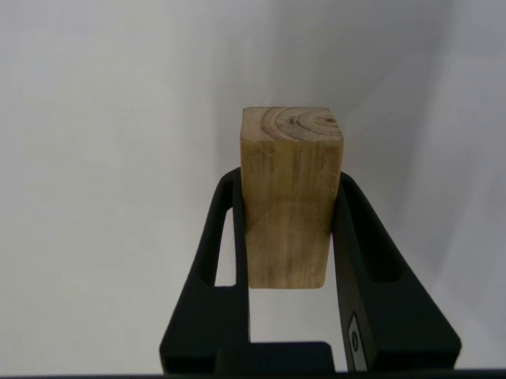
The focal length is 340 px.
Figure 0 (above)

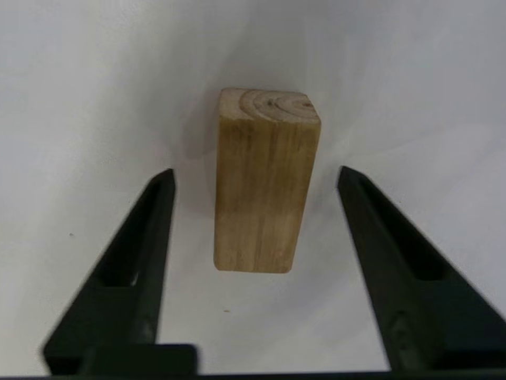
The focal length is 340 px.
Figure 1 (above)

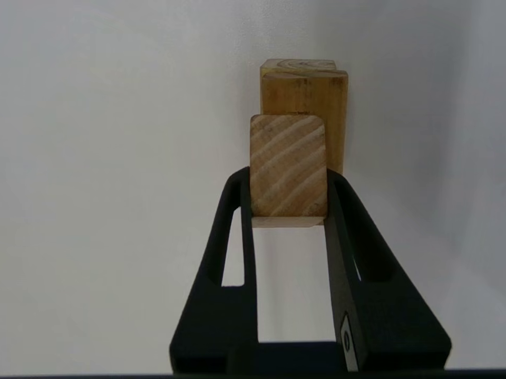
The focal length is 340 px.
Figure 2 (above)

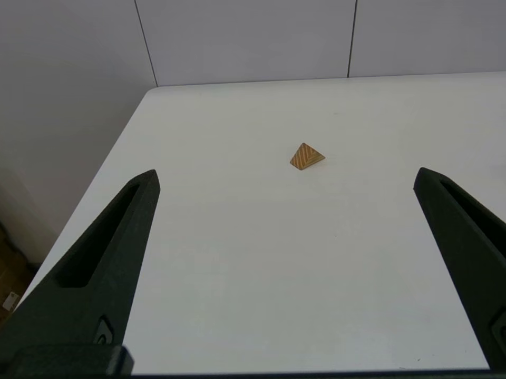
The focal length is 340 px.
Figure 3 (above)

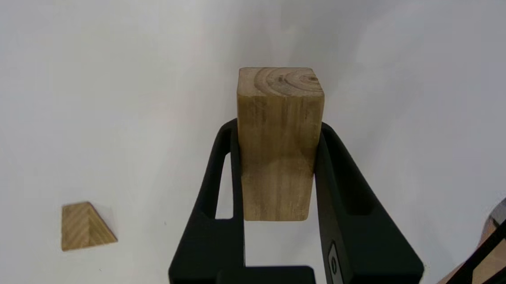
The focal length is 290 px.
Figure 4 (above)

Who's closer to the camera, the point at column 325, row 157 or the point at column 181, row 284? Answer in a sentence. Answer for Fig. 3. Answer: Comparing the point at column 325, row 157 with the point at column 181, row 284, the nearer to the camera is the point at column 181, row 284.
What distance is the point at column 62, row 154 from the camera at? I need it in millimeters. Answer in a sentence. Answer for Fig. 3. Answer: Seen from the camera, the point at column 62, row 154 lies at a depth of 847 mm.
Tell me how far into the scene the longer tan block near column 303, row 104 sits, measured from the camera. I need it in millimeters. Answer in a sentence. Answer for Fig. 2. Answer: The z-distance from the camera to the longer tan block near column 303, row 104 is 111 mm.
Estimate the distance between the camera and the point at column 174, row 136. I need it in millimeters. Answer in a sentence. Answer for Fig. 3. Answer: The point at column 174, row 136 is at a depth of 555 mm.
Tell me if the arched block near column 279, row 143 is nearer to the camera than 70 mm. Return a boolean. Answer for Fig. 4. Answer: false
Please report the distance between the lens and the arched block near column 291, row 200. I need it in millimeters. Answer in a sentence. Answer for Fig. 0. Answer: The arched block near column 291, row 200 lies at roughly 101 mm from the camera.
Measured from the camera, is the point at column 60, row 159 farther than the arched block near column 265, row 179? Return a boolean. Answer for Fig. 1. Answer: true
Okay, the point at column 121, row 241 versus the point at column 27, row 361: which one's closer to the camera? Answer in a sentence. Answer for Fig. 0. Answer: In the comparison between the point at column 121, row 241 and the point at column 27, row 361, the closer to the camera is the point at column 121, row 241.
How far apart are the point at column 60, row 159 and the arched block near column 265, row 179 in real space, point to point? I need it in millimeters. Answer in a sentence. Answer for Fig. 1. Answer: Measured in 3D, the distance from the point at column 60, row 159 to the arched block near column 265, row 179 is 85 mm.
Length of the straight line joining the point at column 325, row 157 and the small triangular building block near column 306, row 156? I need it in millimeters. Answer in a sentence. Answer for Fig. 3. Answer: In the real scene, the point at column 325, row 157 and the small triangular building block near column 306, row 156 are separated by 34 mm, point to point.
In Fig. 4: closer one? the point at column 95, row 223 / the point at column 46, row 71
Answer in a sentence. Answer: Measured from the camera, the closer of the point at column 95, row 223 and the point at column 46, row 71 is the point at column 46, row 71.
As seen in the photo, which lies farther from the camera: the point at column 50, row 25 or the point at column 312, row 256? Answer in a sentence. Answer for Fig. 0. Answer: Comparing the point at column 312, row 256 and the point at column 50, row 25, the more distant object is the point at column 50, row 25.
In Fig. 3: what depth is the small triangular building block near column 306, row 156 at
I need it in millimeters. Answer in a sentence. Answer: The depth at the small triangular building block near column 306, row 156 is 469 mm.
